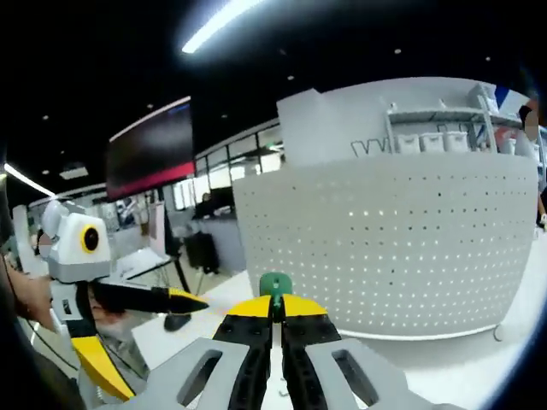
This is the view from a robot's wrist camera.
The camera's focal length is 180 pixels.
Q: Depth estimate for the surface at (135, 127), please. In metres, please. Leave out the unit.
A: 0.580
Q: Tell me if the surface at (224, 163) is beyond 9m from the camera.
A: No
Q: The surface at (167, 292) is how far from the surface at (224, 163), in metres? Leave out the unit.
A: 4.960
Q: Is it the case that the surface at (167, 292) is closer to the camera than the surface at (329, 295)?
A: Yes
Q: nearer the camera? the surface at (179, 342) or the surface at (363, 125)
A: surface at (179, 342)
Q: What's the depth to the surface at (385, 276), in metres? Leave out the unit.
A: 0.263
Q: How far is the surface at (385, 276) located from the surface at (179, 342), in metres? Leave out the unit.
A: 0.501
